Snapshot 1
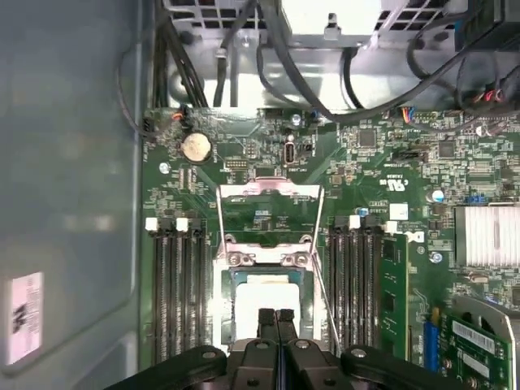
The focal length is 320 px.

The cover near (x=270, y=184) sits 9.0 inches from the camera.
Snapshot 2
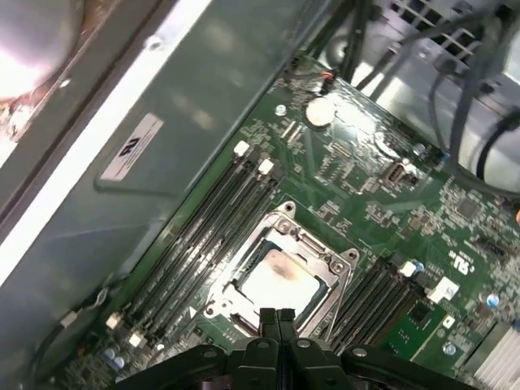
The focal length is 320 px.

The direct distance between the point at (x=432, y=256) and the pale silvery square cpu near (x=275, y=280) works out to 4.4 inches.
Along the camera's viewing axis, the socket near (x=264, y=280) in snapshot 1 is 8.7 inches out.
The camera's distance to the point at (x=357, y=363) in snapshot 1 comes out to 4.0 inches.
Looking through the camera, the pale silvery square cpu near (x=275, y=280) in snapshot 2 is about 8.7 inches away.
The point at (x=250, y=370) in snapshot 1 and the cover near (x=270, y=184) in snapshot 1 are 5.8 inches apart.
